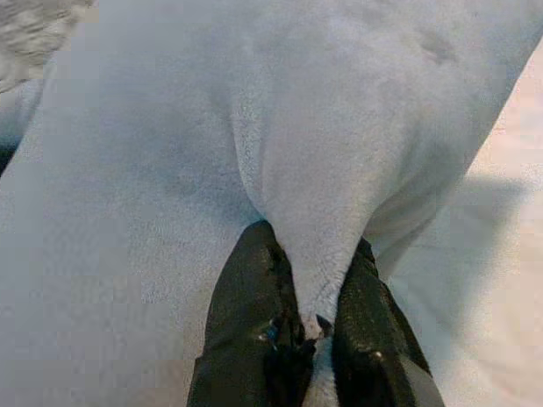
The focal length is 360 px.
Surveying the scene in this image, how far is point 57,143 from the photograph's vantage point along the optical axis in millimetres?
120

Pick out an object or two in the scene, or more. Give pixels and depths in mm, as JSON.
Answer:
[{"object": "pillow", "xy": [312, 126], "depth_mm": 82}]

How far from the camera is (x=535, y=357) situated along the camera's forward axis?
0.732ft

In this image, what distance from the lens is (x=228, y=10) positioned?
0.369 feet

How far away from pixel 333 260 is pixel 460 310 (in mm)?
234

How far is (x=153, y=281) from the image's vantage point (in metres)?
0.096

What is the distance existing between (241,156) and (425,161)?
5.0 centimetres

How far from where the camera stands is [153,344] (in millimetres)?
89

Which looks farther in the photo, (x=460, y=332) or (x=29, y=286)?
(x=460, y=332)

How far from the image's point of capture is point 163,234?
103mm

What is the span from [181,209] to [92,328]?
0.039 m

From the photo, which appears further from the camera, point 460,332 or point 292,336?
point 460,332

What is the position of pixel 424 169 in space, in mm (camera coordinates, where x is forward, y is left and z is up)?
(99, -42, 9)

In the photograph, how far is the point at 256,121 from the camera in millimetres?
97

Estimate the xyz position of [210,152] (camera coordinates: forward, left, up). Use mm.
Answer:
(106, 18, 15)

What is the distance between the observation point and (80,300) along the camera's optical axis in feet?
0.316

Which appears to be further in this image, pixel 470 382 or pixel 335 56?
pixel 470 382

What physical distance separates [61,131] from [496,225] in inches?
12.47
